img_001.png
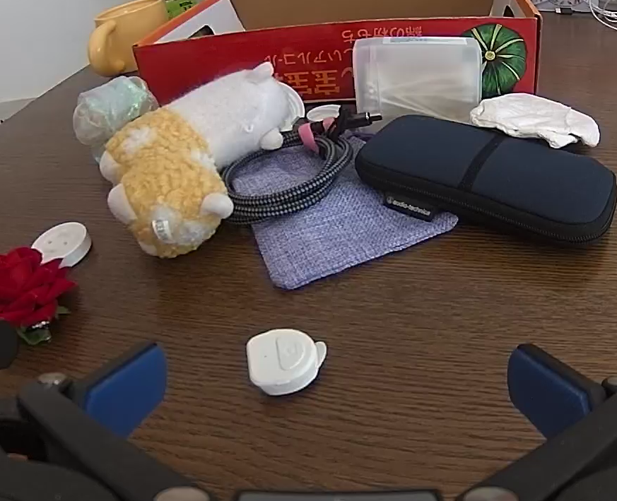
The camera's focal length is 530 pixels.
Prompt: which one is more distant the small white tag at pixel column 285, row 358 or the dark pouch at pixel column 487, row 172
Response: dark pouch

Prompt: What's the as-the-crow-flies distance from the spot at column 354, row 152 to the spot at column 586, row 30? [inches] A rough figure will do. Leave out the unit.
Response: 16

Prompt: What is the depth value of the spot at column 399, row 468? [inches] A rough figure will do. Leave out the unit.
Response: 7

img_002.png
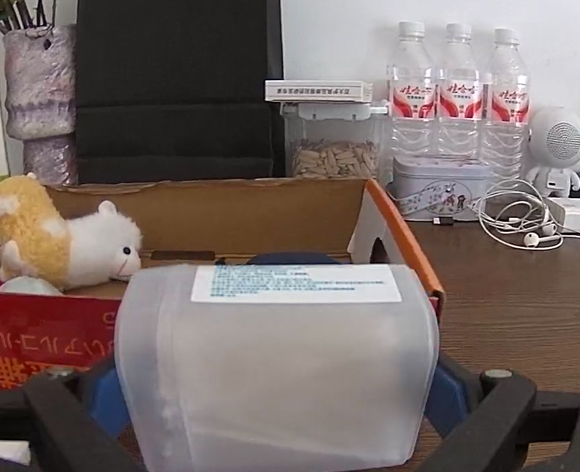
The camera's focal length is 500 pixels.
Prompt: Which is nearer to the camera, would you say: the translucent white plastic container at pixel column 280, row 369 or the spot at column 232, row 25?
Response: translucent white plastic container at pixel column 280, row 369

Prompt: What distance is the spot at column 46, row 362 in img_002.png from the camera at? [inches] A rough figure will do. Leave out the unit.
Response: 9

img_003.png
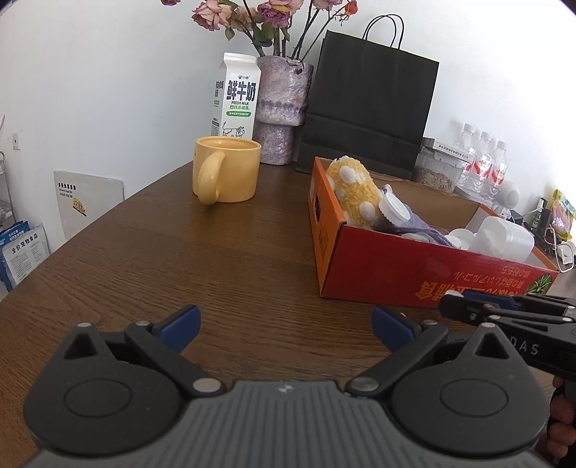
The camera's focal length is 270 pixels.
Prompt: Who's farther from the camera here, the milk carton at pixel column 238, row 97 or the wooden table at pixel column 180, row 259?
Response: milk carton

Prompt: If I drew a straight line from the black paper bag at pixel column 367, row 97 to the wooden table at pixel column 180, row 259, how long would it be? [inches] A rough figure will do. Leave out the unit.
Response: 19

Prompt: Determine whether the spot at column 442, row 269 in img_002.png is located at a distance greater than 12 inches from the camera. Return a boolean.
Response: true

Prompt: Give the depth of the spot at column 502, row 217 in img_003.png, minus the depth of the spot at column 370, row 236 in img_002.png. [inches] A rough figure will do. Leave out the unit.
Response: 9

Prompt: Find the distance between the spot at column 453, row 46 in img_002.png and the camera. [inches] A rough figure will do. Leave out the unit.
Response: 23

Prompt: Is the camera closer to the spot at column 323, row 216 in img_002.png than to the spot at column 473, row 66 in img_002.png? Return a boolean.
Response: true

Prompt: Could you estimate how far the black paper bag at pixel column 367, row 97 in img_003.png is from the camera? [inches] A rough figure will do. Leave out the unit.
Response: 19

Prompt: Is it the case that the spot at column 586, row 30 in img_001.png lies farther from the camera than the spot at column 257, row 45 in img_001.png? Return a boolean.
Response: true

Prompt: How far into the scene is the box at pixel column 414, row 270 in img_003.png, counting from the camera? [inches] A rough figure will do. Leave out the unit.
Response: 8

